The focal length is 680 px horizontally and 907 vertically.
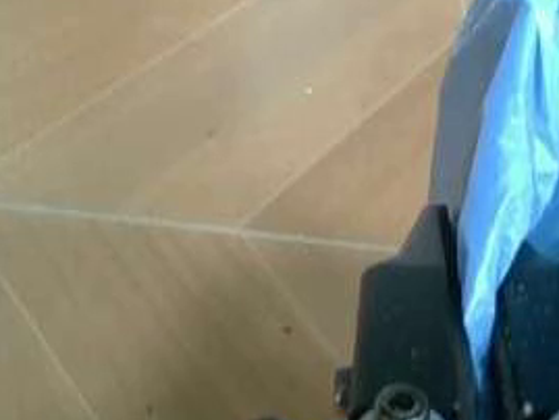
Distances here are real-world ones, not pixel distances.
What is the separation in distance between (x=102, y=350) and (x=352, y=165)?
8.91 inches

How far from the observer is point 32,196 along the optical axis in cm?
54.5

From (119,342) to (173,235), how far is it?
0.074 meters

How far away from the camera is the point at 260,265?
531 millimetres

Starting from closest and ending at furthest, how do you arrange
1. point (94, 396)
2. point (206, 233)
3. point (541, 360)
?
point (541, 360), point (94, 396), point (206, 233)

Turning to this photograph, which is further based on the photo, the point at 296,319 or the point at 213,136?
the point at 213,136

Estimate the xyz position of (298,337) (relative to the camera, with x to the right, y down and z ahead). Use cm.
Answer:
(1.6, 7.1, 50.6)

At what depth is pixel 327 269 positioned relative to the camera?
53.4 cm

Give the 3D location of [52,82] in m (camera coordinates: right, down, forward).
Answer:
(-0.178, -0.077, 0.596)

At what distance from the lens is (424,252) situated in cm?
11.8

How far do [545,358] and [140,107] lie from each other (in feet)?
1.724

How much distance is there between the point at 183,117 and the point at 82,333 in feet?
0.533

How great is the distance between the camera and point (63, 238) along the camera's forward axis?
1.743ft

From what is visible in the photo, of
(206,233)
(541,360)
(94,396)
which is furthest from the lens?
(206,233)

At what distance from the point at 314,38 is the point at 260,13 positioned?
0.053 meters

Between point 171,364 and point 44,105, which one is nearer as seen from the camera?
point 171,364

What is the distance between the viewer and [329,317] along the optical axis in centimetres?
51.5

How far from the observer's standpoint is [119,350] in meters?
0.495

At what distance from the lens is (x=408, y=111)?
24.09 inches

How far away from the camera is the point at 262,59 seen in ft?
2.054

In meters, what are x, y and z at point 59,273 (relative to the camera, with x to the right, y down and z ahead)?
(-0.152, 0.035, 0.518)

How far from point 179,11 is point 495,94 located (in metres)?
0.567

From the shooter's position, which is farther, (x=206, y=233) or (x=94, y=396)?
(x=206, y=233)
